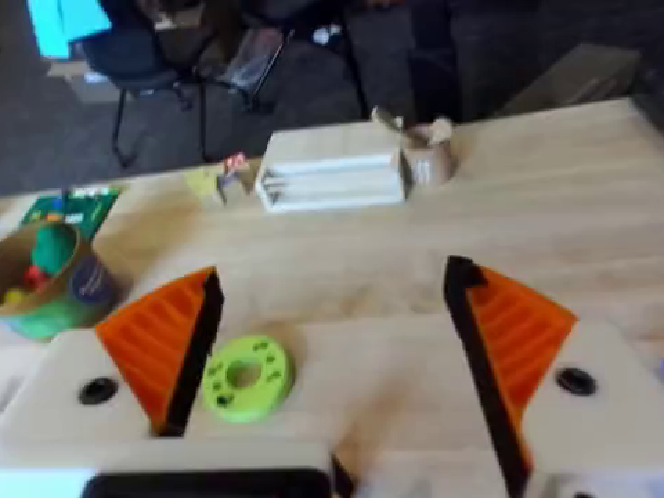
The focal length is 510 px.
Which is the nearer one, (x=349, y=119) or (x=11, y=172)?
(x=349, y=119)

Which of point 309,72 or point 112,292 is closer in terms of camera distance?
point 112,292

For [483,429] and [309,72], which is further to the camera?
[309,72]

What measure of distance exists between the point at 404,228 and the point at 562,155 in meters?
0.217

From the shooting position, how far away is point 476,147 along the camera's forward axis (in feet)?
2.204

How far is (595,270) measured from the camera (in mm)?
506

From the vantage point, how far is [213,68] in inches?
116.60

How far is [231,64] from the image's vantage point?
2905 mm

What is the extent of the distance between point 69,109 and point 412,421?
332.8 cm

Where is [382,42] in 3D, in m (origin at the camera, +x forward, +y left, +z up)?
(2.848, -0.283, 1.168)

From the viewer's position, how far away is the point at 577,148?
626mm

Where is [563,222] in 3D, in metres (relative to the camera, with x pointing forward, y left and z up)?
(0.555, -0.251, 0.029)

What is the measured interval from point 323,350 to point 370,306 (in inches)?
2.73

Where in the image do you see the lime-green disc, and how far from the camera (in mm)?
(244,376), 509 mm

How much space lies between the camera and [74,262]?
1.834 feet

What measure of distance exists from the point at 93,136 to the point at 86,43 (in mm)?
876

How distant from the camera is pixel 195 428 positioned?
49.2 cm

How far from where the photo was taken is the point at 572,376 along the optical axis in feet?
0.489

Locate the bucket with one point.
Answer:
[39, 282]
